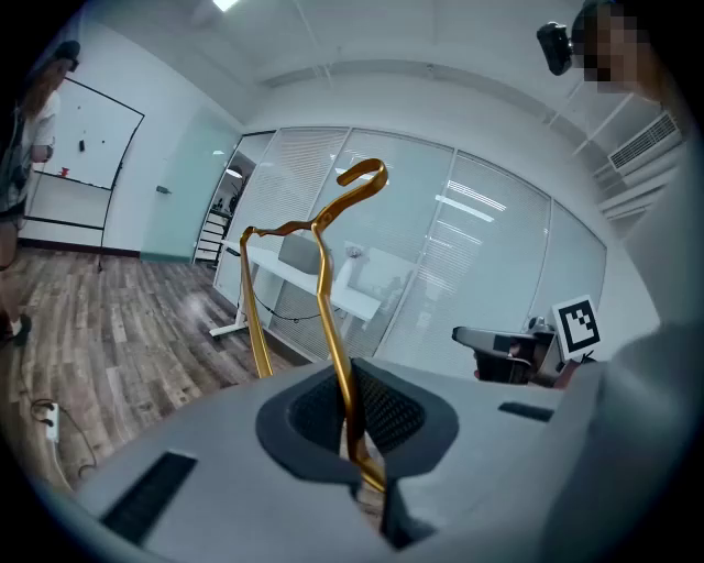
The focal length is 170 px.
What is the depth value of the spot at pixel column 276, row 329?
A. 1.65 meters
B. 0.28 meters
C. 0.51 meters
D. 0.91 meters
A

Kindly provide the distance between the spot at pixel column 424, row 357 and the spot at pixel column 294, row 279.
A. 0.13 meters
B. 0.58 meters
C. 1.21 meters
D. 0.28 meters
C

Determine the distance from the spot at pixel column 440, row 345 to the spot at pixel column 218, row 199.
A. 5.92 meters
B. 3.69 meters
B

